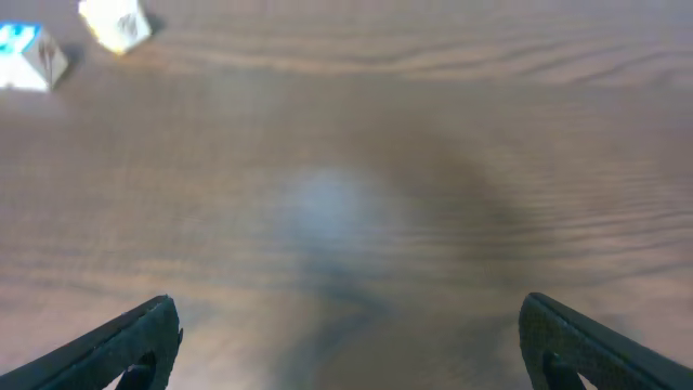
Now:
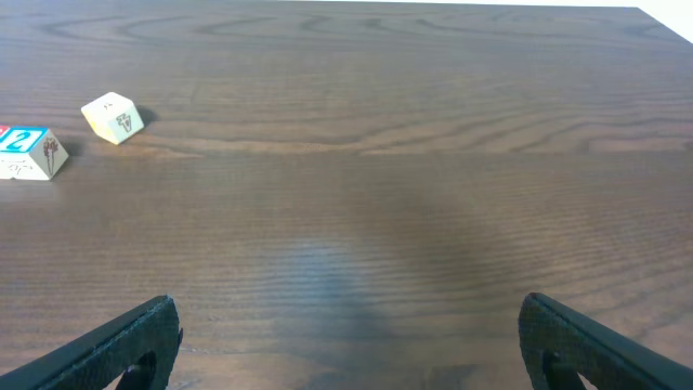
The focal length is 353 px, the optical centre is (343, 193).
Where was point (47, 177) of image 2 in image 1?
[46, 86]
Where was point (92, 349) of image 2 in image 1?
on the gripper
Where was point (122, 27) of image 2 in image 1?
out of view
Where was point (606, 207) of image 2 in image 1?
[687, 153]
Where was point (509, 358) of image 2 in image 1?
hidden
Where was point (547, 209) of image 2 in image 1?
[612, 152]
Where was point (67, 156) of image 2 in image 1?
[67, 64]
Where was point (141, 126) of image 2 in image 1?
[148, 33]
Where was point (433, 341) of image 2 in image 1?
[470, 291]
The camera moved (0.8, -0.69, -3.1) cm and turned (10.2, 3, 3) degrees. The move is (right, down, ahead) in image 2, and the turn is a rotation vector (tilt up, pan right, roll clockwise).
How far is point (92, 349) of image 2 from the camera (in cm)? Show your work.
Match in image 1: it moves with the camera, so can't triangulate
Depth by eye ≈ 6.8 cm
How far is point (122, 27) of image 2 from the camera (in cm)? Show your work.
Match in image 1: out of view, so can't triangulate
Depth by eye ≈ 45.5 cm
